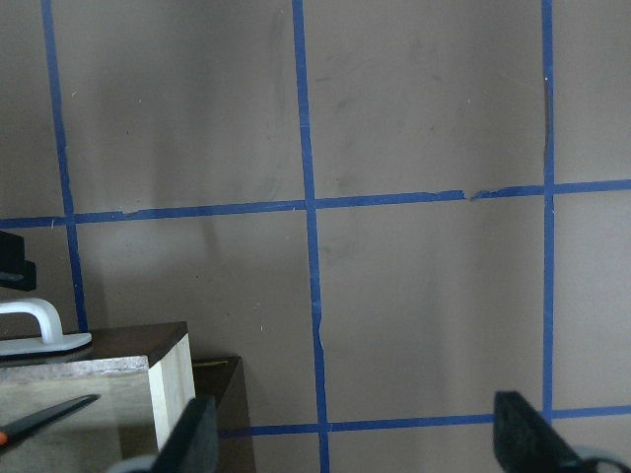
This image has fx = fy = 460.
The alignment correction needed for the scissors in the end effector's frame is 187 millimeters to the left and 64 millimeters down.
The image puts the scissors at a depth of 261 millimeters.
